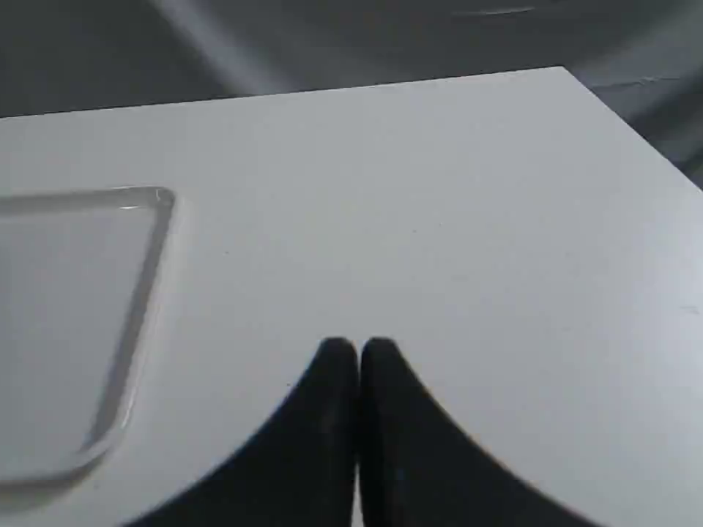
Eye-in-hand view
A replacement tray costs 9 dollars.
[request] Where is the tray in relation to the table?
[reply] The tray is on the white table, over at the left side.
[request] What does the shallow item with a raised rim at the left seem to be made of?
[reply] Smooth plastic, by the look of it
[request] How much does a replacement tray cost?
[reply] 9 dollars
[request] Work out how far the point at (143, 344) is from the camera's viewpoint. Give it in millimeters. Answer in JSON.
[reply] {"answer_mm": 361}
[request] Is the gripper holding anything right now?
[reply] No, the gripper's dark fingers are not holding anything.
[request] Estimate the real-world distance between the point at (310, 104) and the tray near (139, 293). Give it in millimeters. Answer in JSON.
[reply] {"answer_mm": 305}
